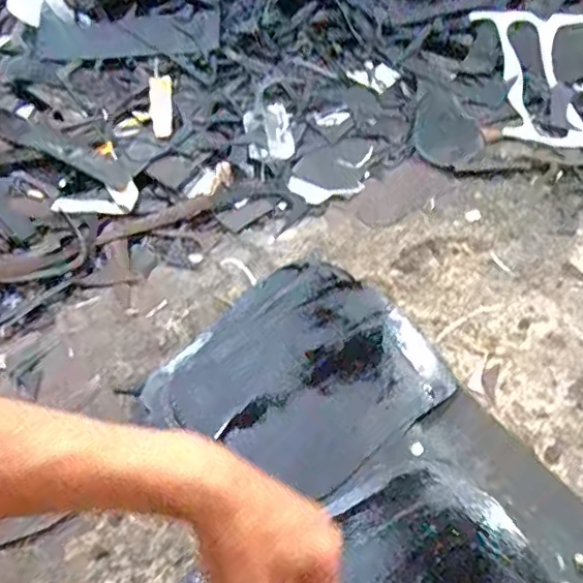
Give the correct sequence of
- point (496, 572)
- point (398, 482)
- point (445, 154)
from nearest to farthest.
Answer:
point (496, 572) < point (398, 482) < point (445, 154)

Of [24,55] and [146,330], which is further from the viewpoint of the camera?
[24,55]

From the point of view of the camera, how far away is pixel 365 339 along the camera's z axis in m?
0.67

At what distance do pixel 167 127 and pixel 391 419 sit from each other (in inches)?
19.86

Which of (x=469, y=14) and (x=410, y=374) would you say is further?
(x=469, y=14)

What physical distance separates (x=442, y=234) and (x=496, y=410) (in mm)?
231

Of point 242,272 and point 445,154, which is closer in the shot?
point 242,272

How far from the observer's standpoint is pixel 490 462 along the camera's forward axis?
0.62 m

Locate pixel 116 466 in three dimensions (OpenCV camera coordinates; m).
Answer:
(-0.087, 0.088, 0.329)

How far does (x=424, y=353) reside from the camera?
26.46 inches

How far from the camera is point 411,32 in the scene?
96.9 cm

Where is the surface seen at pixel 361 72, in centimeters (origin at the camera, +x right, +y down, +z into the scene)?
(10.3, -31.7, 93.4)

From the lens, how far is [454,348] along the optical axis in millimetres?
697

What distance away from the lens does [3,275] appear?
774mm

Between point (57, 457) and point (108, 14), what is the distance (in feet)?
2.66

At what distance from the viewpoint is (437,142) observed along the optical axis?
2.834ft

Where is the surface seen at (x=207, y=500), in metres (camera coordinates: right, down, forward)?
(-0.044, 0.111, 0.341)

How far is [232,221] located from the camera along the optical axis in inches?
32.13

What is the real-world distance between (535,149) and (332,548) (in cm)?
66.3

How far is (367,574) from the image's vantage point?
0.47 metres

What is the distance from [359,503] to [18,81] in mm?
730

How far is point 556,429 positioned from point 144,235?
0.53 meters

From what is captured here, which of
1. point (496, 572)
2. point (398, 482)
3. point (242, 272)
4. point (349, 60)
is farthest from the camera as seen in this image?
point (349, 60)
